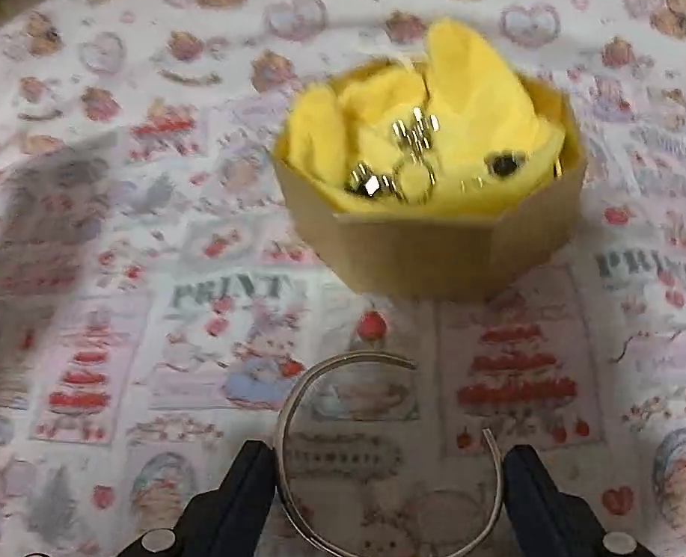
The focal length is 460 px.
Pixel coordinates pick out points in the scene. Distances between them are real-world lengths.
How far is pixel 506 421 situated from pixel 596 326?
4.9cm

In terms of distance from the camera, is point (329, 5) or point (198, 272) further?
point (329, 5)

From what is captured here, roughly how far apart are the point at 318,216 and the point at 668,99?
23.7 centimetres

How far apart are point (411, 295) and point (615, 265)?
81 mm

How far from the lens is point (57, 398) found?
6.74 inches

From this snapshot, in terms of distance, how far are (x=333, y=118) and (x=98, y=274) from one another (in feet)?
0.449

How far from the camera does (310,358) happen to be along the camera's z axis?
0.160m

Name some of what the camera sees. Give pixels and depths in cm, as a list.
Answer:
- tan cardboard box [432, 253]: 14.9 cm

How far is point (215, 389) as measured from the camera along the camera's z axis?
15.7 cm

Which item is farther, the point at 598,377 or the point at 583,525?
the point at 598,377

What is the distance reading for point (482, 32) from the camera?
0.232 meters

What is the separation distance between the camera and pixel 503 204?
0.150 meters

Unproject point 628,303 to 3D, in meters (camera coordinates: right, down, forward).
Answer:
(0.103, 0.007, 0.144)

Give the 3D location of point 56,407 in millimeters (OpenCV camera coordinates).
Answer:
(-128, 52, 168)

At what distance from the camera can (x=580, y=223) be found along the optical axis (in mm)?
172

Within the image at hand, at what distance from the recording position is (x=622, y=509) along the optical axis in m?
0.108

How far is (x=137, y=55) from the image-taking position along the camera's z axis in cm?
25.3

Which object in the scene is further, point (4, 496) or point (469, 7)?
point (469, 7)
